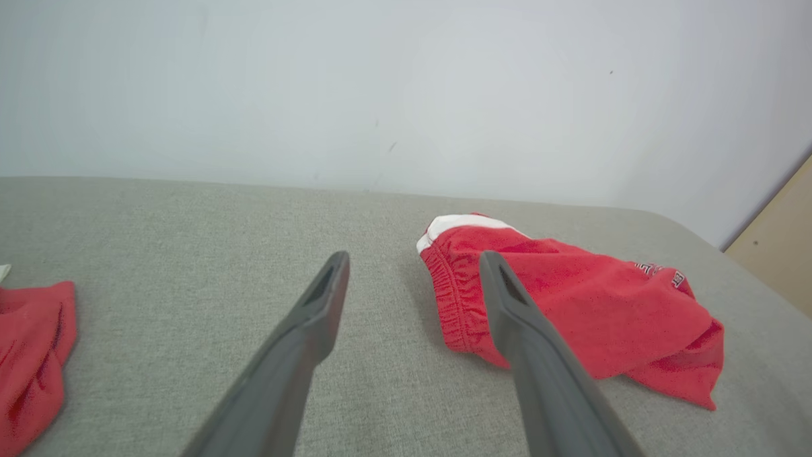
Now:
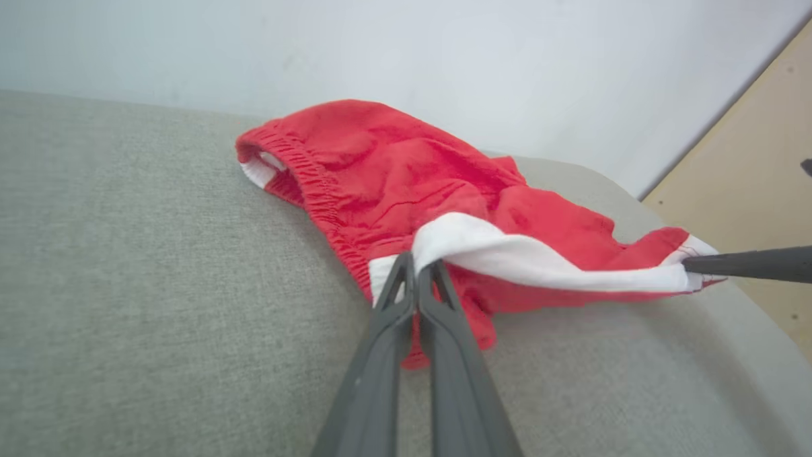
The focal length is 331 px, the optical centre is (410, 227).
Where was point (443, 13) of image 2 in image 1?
[507, 102]
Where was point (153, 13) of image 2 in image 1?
[306, 126]
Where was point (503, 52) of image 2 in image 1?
[562, 123]
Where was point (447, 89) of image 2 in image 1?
[514, 157]
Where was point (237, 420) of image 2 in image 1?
[391, 365]
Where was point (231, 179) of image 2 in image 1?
[370, 239]
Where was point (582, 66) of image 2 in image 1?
[642, 126]
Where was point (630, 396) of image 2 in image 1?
[652, 399]
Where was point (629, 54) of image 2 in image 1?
[691, 110]
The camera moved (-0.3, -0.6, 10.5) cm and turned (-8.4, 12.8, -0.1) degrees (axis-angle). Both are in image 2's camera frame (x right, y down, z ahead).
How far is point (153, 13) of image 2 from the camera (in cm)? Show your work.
Match in image 1: (306, 126)
Lens distortion: too large to triangulate
Depth by eye: about 31.7 cm
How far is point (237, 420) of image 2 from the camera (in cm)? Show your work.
Match in image 1: (391, 365)
Lens distortion: small
Corrected for the turn = (391, 365) rotated by (8.4, -12.8, 0.1) degrees = (317, 315)
Shift in y = 315 - 420 = -105 px
Pixels from centre = 315 - 227 = 88 px
Depth = (focal length * move down - pixels from centre * move ahead) / shift = (331 * (-0.6) - 88 * 10.5) / (-105) = (-198.6 - 924) / (-105) = -1122.6 / (-105) = 10.7 cm
